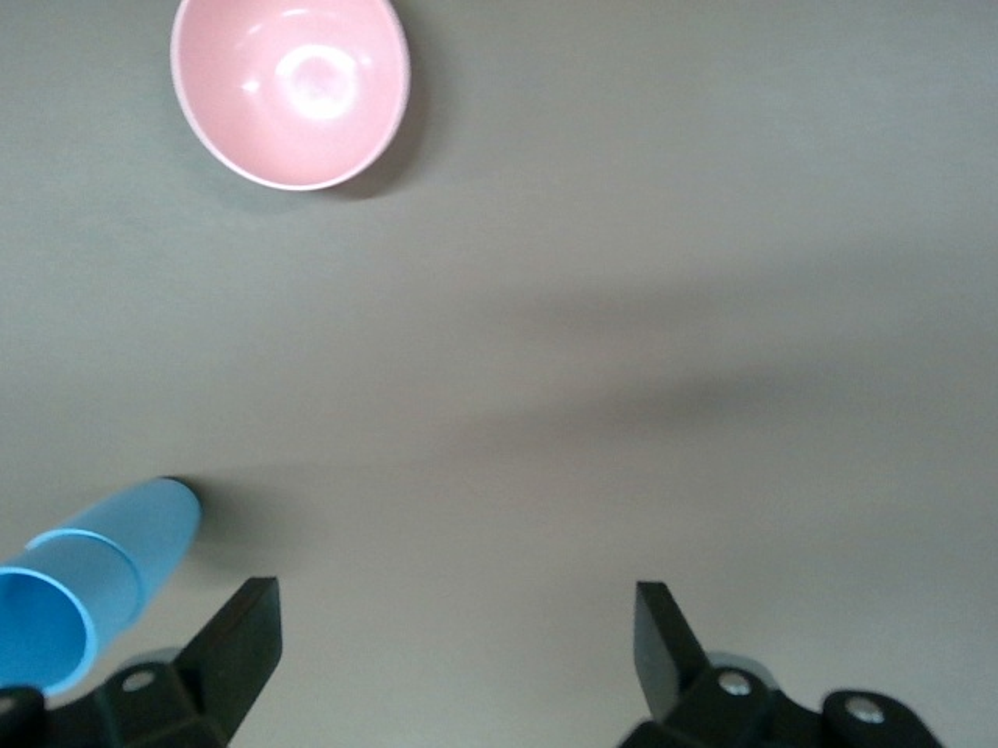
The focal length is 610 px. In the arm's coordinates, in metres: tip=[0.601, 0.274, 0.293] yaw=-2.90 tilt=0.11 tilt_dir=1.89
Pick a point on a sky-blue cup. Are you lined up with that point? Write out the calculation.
Sky-blue cup: pixel (84, 580)
Where the gripper would land: (481, 368)
Error right in the picture: about -0.227 m
Error up in the picture: about -0.095 m
Picture right, in the arm's axes = (cos(yaw), sin(yaw)) = (cos(-2.90), sin(-2.90)) = (-0.971, -0.239)
Picture up, in the arm's axes = (-sin(yaw), cos(yaw)) = (0.239, -0.971)
Move = error right * picture right + error up * picture up = -0.227 * (-0.971, -0.239) + (-0.095) * (0.239, -0.971) = (0.198, 0.146) m
Goal = tip + move = (0.601, 0.274) + (0.198, 0.146) = (0.799, 0.420) m
Length of the move = sqrt(0.198^2 + 0.146^2) = 0.246 m
Lined up (within 0.02 m)? 0.246 >= 0.02, so no
